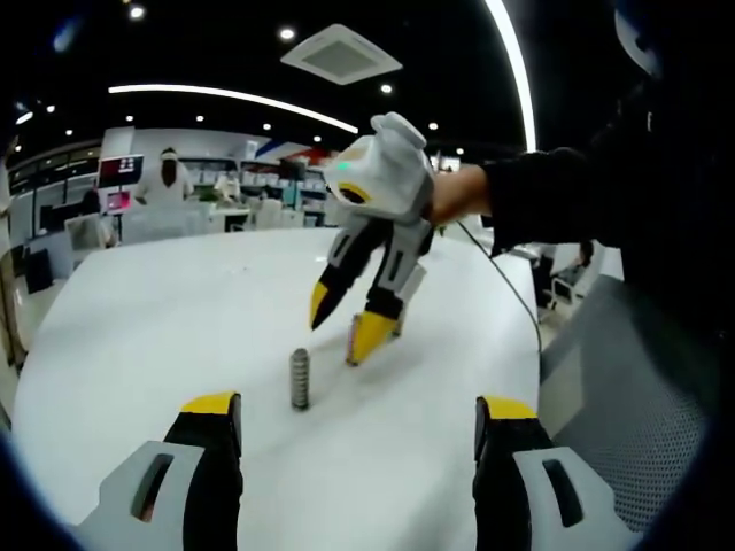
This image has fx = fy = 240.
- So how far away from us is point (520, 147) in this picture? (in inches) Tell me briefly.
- From the lens, point (520, 147) is about 125.2 inches away.
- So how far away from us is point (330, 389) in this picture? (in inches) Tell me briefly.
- From the lens, point (330, 389) is about 8.4 inches away.
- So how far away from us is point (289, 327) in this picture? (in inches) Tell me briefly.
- From the lens, point (289, 327) is about 12.4 inches away.
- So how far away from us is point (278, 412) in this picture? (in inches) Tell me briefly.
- From the lens, point (278, 412) is about 6.9 inches away.
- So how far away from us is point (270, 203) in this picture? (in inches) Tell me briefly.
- From the lens, point (270, 203) is about 101.8 inches away.
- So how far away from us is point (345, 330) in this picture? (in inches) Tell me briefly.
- From the lens, point (345, 330) is about 13.0 inches away.
